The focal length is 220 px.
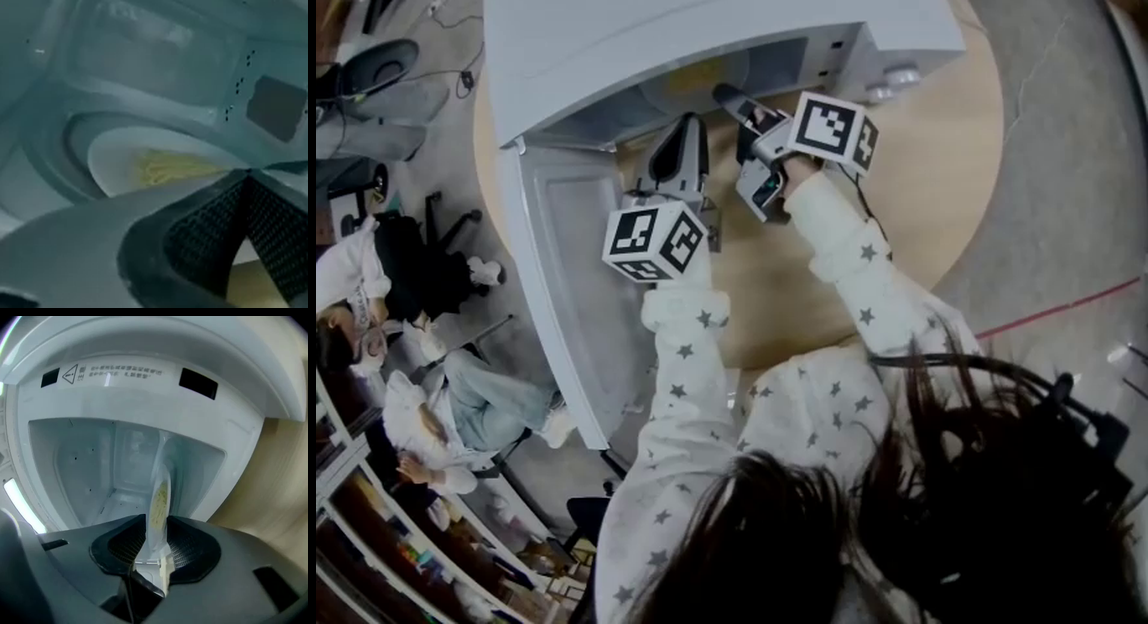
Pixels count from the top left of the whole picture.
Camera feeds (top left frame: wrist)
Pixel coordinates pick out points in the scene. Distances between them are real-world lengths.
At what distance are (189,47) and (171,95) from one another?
0.092 metres

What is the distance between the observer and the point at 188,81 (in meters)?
0.381

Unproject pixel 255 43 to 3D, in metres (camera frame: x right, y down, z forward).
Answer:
(0.159, -0.176, 0.311)

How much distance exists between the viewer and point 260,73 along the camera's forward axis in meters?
0.296

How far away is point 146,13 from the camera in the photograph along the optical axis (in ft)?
1.020

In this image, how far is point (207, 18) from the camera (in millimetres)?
313

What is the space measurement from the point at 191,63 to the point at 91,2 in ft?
0.613

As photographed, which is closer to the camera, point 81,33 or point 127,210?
point 127,210

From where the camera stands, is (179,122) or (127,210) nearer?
(127,210)

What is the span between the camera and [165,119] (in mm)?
376

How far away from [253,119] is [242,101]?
0.045 metres

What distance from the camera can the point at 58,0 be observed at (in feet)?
0.817

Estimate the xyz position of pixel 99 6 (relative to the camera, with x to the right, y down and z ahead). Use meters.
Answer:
(-0.096, -0.203, 0.298)

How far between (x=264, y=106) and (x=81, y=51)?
0.285m

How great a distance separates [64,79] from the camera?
34.0 cm

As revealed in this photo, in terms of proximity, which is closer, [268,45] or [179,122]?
[268,45]

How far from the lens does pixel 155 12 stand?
310 millimetres
